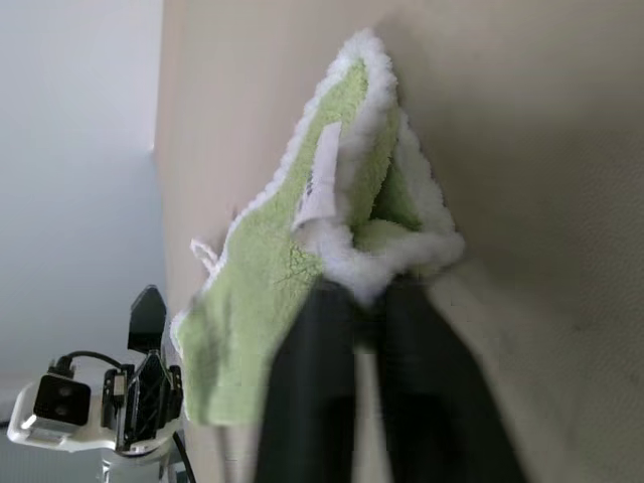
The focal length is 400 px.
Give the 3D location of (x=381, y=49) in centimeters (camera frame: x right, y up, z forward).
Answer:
(2.2, 6.4, 13.2)

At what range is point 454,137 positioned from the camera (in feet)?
0.353

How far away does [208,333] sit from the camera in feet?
0.831

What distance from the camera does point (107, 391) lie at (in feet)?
1.117

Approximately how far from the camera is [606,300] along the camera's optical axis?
0.256 feet

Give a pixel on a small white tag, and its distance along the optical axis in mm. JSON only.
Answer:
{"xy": [319, 181], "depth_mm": 98}

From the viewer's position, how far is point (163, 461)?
38.5 centimetres

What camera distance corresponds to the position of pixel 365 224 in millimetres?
104

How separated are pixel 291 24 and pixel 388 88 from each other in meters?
0.104

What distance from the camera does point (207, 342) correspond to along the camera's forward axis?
25.4 cm

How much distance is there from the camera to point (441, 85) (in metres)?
0.112

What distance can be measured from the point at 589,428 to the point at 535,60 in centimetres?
8.0

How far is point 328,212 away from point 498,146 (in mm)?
45

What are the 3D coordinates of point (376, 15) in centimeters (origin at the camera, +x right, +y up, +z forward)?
(2.1, 7.9, 13.8)

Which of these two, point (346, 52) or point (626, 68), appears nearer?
point (626, 68)

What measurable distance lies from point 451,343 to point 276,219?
0.360 feet

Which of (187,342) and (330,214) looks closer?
(330,214)

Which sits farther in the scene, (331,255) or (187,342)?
(187,342)
